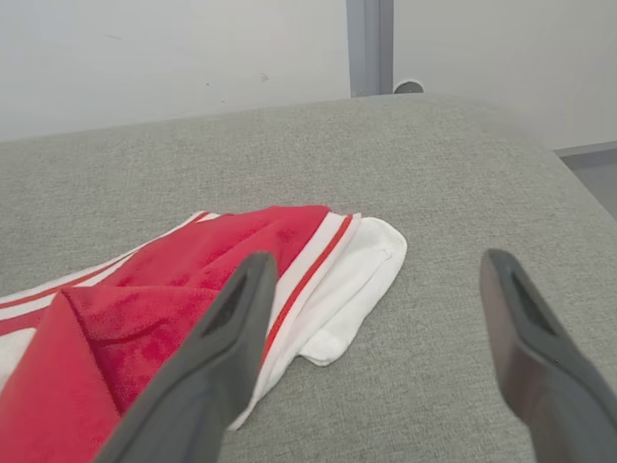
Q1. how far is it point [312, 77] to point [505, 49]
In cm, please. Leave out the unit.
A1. 29.3

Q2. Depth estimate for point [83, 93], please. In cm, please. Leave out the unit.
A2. 58.0

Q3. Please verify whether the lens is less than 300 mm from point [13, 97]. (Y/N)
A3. N

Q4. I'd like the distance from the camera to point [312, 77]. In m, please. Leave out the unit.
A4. 0.604

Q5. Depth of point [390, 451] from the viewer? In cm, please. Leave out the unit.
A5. 21.2

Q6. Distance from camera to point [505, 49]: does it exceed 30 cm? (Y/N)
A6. Y

